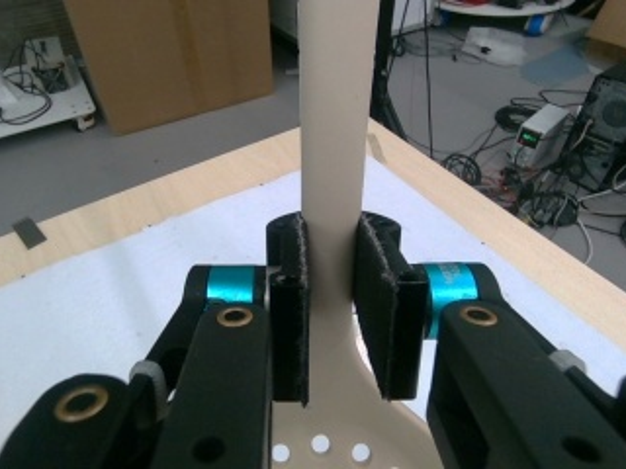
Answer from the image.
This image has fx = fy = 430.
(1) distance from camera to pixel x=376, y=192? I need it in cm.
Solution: Looking through the camera, pixel x=376, y=192 is about 45.9 cm away.
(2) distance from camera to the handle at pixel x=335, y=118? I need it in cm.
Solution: Looking through the camera, the handle at pixel x=335, y=118 is about 9.0 cm away.
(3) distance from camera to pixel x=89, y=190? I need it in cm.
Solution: Looking through the camera, pixel x=89, y=190 is about 148.9 cm away.
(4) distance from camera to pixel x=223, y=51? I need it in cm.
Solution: Looking through the camera, pixel x=223, y=51 is about 177.8 cm away.
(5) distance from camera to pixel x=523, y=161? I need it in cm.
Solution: Looking through the camera, pixel x=523, y=161 is about 151.7 cm away.
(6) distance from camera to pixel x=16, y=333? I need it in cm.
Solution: Looking through the camera, pixel x=16, y=333 is about 33.5 cm away.
